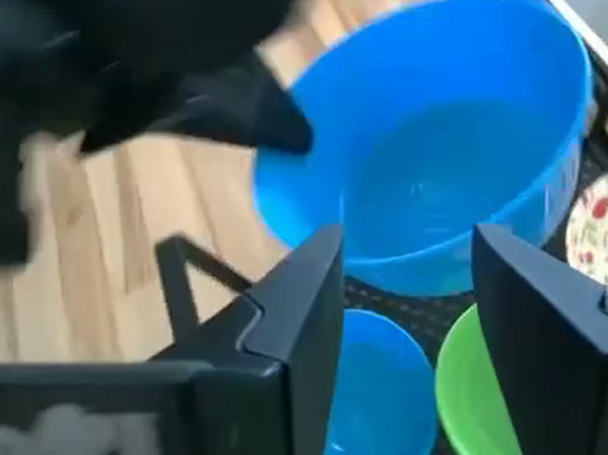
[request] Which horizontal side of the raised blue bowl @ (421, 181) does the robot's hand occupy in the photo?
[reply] left
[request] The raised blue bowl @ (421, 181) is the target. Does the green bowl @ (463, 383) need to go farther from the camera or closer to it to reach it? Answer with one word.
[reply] closer
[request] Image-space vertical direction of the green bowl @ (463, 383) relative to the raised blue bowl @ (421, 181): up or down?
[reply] down
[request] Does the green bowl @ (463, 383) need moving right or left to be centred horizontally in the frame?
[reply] left
